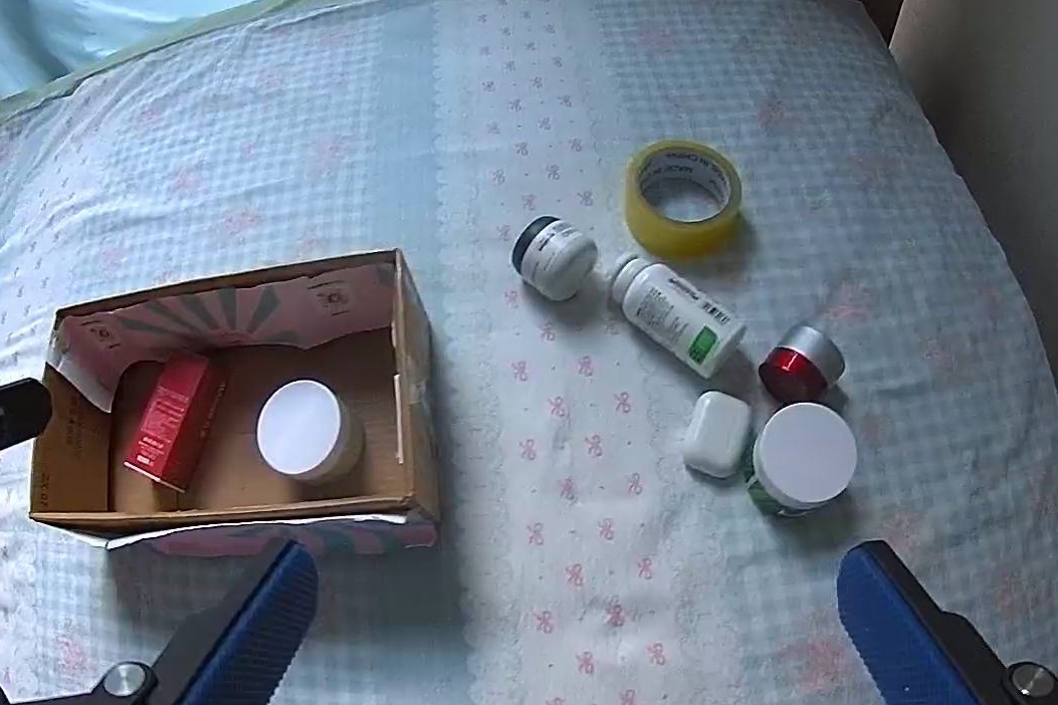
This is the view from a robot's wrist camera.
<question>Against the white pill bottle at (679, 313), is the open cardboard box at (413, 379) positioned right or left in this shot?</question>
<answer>Left</answer>
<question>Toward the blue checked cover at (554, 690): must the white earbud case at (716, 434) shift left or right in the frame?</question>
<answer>Left</answer>
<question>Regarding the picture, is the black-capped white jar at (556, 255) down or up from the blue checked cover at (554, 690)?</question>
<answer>Up</answer>
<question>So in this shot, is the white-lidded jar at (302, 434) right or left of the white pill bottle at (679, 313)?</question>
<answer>Left</answer>
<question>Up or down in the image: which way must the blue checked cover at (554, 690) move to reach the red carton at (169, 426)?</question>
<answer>Up</answer>
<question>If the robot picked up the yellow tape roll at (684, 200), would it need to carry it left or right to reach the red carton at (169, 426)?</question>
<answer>Left</answer>
